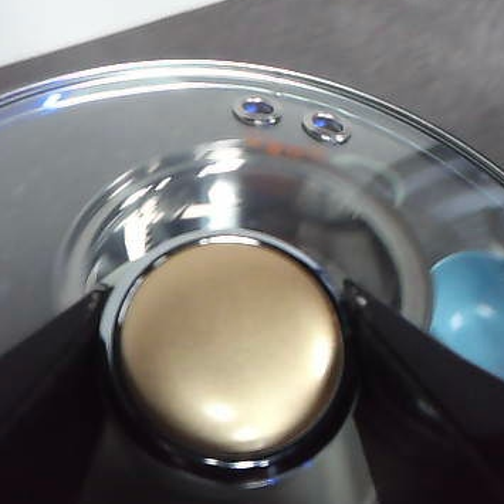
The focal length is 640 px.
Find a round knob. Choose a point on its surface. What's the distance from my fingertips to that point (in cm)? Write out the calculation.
Where the fingertips would meet: pixel (225, 303), depth: about 13.3 cm
Round knob: pixel (230, 348), depth: about 9.8 cm
Ahead = object depth - fingertip depth = 9.8 - 13.3 = -3.5 cm
Right of the fingertips: about 0.1 cm
Down from the fingertips: about 0.0 cm
Distance = sqrt(ahead^2 + right^2 + down^2) = sqrt((-3.5)^2 + 0.1^2 + 0.0^2) = 3.5 cm
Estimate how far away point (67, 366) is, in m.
0.097
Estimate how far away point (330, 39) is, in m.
0.873
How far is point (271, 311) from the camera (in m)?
0.103
